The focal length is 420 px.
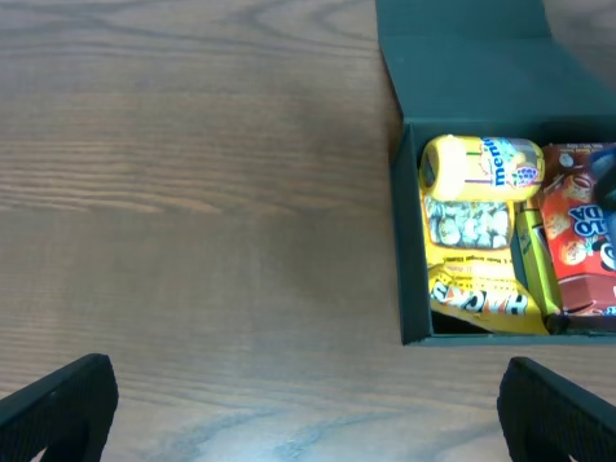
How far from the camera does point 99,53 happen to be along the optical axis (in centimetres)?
48.4

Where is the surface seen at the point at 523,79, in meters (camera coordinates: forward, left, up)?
(0.407, -0.209, 0.147)

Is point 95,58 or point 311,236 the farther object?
point 95,58

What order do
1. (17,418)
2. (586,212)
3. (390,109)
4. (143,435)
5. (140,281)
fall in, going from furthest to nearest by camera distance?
(390,109)
(140,281)
(143,435)
(586,212)
(17,418)

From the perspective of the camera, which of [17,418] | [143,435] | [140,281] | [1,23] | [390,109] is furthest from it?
[1,23]

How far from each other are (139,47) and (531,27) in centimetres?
45.9

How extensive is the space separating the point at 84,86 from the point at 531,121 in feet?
1.516

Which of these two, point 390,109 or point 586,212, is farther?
point 390,109

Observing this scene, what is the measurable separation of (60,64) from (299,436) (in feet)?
1.571

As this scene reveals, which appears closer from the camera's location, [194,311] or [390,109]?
[194,311]

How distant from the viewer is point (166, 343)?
37.9 centimetres

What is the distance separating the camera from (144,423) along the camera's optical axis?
358 millimetres

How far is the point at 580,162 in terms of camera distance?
35.1 cm

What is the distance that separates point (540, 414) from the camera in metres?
0.080

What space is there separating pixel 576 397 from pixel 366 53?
468mm

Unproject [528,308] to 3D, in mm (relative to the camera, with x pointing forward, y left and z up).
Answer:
(354, -186, -66)

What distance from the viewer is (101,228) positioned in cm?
41.4

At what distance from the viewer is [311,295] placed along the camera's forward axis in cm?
39.2

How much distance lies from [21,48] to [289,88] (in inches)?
12.75

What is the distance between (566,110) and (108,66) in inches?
18.73

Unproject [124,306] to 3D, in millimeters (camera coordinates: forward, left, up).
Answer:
(390, 171, -70)

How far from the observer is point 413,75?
0.413 meters

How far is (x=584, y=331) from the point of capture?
32.3cm
